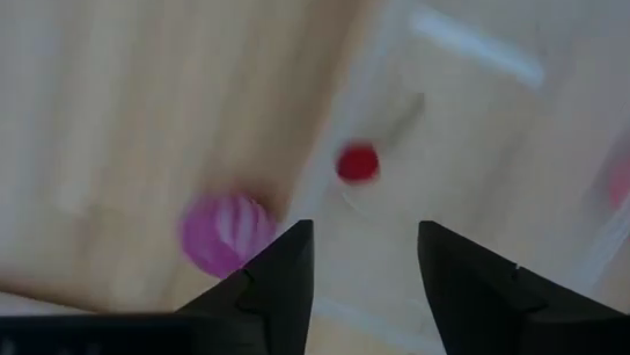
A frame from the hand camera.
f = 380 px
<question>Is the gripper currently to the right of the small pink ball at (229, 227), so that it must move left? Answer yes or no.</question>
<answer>Yes.</answer>
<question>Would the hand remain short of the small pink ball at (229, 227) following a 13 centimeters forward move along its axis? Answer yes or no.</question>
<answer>No.</answer>
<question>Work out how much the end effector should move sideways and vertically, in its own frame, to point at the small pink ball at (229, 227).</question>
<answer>6.3 centimeters to the left, 3.5 centimeters down.</answer>
